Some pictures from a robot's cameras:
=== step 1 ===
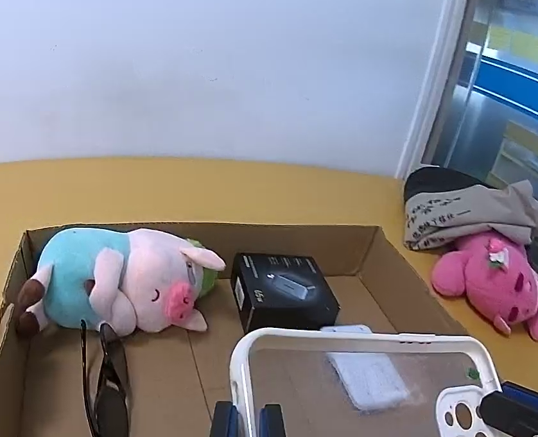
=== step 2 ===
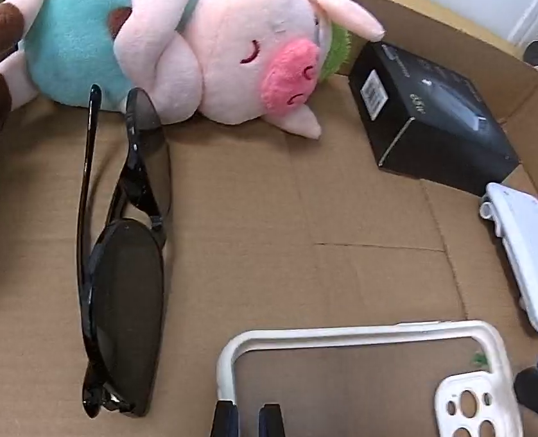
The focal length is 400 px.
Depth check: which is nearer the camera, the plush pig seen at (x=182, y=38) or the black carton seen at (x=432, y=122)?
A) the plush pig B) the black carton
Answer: A
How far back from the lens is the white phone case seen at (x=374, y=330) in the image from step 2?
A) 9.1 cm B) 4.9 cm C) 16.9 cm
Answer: C
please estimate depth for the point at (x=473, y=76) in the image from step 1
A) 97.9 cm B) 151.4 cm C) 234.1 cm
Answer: A
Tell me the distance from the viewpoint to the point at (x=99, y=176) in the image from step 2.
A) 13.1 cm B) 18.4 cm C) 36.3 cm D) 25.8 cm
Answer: B
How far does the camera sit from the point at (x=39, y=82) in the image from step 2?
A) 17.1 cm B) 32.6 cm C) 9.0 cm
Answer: A
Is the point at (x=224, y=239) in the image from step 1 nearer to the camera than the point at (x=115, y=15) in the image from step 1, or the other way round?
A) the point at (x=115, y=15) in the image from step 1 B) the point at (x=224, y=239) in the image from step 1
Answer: B
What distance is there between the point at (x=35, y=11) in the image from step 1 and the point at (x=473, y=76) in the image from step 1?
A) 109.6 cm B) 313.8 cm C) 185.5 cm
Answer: A
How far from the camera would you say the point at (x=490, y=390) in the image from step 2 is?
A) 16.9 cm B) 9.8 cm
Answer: A
